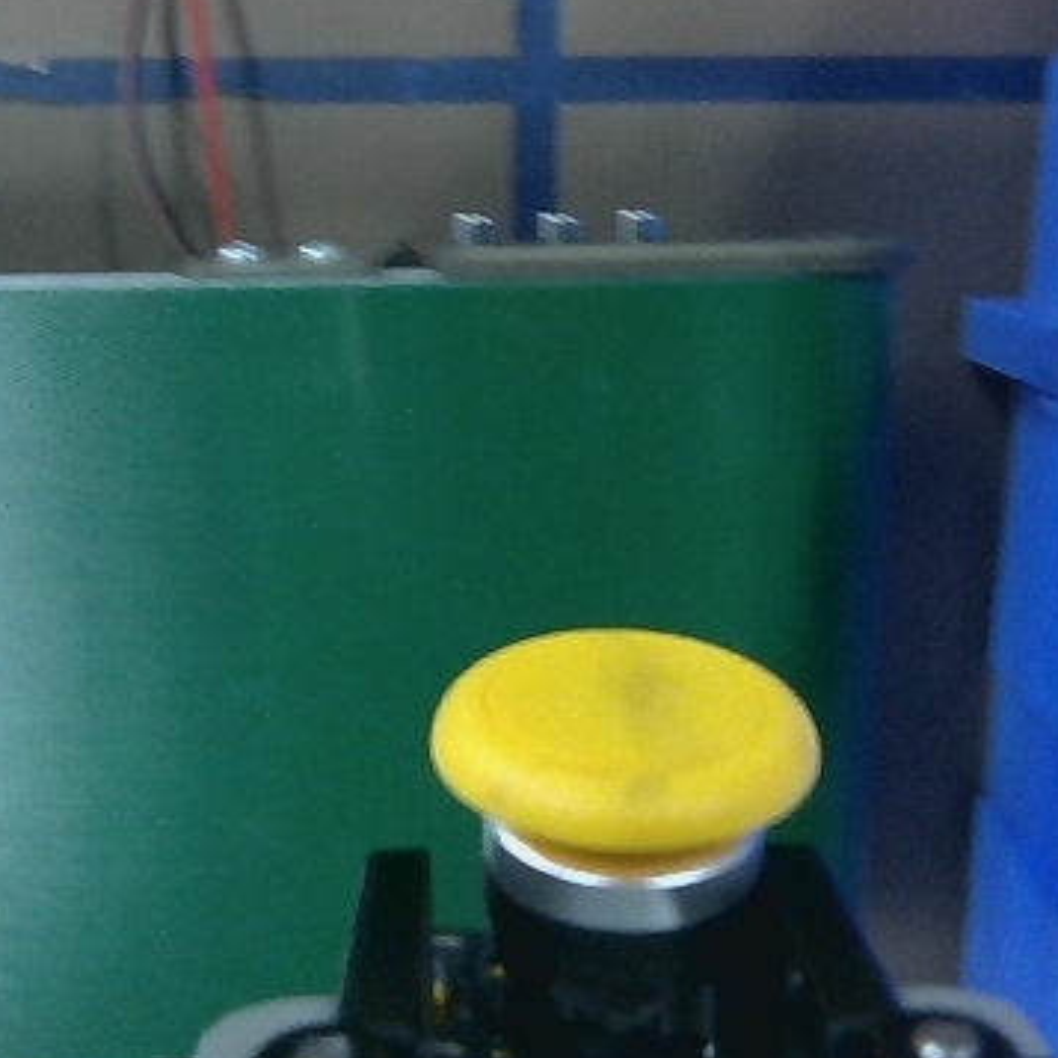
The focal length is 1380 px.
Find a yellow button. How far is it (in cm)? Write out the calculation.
Position in the image: (606, 742)
Edges: (434, 742), (819, 742)
Size in pixels = 819 - 434 = 385 px
Physical size ≈ 4.1 cm
Distance = focal length · physical size / size in pixels = 1380 · 4.1 / 385 = 14.7 cm
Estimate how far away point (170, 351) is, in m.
0.241
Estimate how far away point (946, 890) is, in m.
0.334
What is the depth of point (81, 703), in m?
0.253
